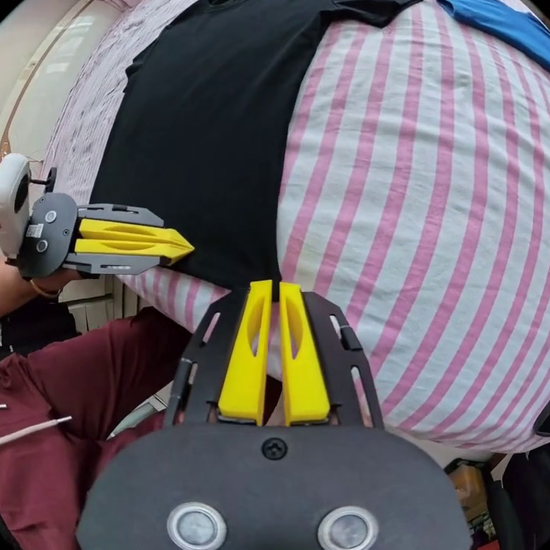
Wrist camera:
Check if pixel x=207, y=180 is closer to camera than pixel x=459, y=239.
A) Yes
B) No
B)
How far from the camera would you say pixel x=393, y=154 is?
A) 27.7 cm
B) 15.8 cm
B)
Compared to pixel x=460, y=284, how much farther from the lens is pixel x=390, y=173?
A) 2.3 cm
B) 0.7 cm
C) 1.2 cm
A)
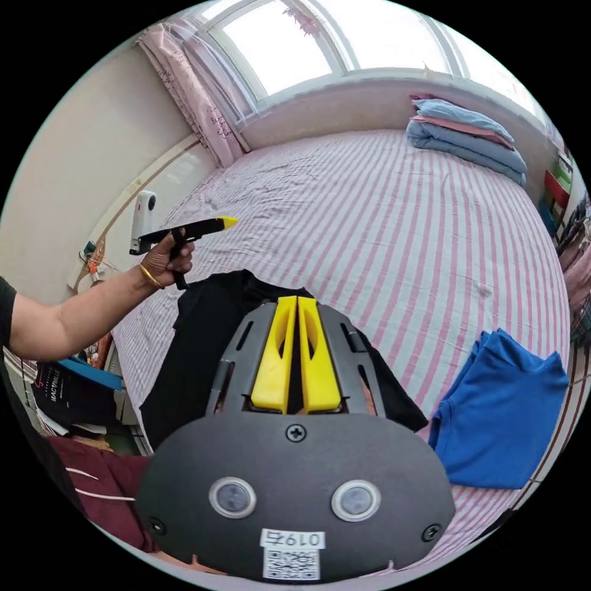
Check if pixel x=239, y=431 is closer to camera than pixel x=176, y=170.
A) No
B) Yes
B)
How far from the camera would you say pixel x=333, y=388 is?
A) 6.4 cm
B) 2.0 cm
C) 11.5 cm
D) 3.6 cm
A)
Compared to pixel x=386, y=219, how much farther from the lens is pixel x=322, y=197?
A) 14.0 cm
B) 28.0 cm
A)
